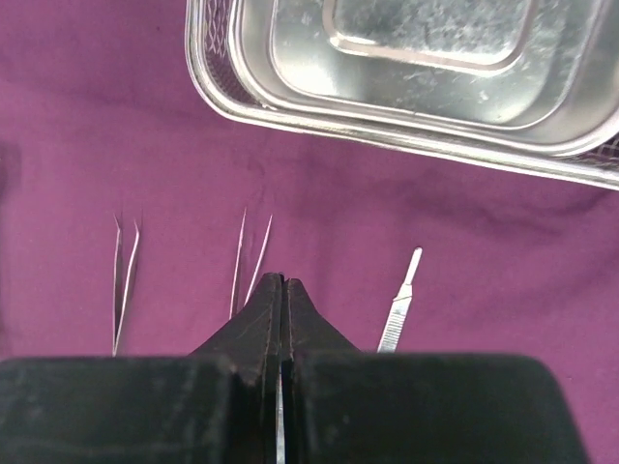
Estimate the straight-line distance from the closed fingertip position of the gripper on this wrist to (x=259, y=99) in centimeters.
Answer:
7.7

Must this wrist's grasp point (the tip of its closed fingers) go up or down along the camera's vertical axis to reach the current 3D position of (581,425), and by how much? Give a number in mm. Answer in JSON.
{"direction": "down", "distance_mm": 95}

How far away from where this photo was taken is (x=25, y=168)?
25.2 cm

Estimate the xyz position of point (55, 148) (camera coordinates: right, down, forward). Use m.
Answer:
(-0.154, -0.051, 0.245)

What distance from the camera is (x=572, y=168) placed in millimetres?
154

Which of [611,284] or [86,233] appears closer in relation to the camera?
[611,284]

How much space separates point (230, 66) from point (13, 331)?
258 mm

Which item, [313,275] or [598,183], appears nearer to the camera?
[598,183]

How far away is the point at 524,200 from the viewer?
0.22 metres

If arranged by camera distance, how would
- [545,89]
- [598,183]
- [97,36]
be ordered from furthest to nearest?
[97,36] → [545,89] → [598,183]

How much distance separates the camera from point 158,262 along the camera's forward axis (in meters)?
0.26

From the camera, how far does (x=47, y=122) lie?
0.24 m

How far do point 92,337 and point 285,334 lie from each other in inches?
9.57

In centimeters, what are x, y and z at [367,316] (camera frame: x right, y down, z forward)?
(3.4, 5.0, 25.0)

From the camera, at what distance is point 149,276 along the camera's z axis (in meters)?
0.26

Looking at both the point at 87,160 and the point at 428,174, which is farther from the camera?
the point at 87,160

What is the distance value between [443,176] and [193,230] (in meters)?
0.14

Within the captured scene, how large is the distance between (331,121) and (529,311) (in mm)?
162

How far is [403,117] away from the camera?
0.21 m

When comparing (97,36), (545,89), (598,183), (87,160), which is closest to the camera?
(598,183)

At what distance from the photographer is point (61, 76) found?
0.23m

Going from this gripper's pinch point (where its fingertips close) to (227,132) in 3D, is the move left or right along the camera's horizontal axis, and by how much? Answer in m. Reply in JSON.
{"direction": "left", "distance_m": 0.035}

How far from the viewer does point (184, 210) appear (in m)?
0.24

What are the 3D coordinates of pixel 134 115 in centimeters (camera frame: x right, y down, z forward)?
(-10.0, -6.6, 23.4)

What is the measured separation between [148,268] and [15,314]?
115 mm

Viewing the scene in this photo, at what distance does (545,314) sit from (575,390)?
0.05 meters

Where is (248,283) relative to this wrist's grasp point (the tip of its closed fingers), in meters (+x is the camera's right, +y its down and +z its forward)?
(-0.028, 0.012, 0.105)
